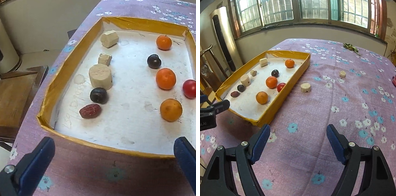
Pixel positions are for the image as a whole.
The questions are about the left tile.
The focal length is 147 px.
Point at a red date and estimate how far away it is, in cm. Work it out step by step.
Pixel: (90, 111)
Opposite edges: (79, 114), (101, 108)
Span in the image = sqrt((101 - 79)^2 + (114 - 108)^2) = 23 px
Actual span: about 3.2 cm
Distance = focal length * actual span / span in the image = 147 * 3.2 / 23 = 20.5 cm
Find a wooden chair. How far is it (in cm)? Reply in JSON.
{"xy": [3, 98], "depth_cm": 62.4}
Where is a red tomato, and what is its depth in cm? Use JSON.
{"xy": [191, 88], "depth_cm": 20.9}
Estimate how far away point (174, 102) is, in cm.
18.8
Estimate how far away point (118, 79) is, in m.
0.26
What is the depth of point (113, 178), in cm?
16.2
